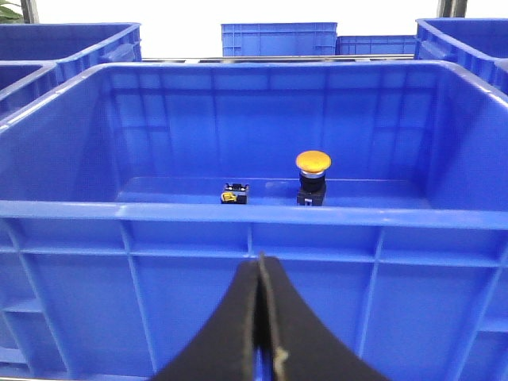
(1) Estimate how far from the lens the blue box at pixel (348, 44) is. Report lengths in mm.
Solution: 1781 millimeters
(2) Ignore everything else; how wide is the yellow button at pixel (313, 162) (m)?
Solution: 0.038 meters
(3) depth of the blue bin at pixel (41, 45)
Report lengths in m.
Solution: 0.809 meters
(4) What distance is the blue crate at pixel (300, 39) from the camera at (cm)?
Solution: 147.6 centimeters
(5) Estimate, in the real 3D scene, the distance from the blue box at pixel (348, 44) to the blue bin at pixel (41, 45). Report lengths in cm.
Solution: 134.8 centimeters
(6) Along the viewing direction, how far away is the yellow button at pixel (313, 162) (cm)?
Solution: 43.4 centimeters
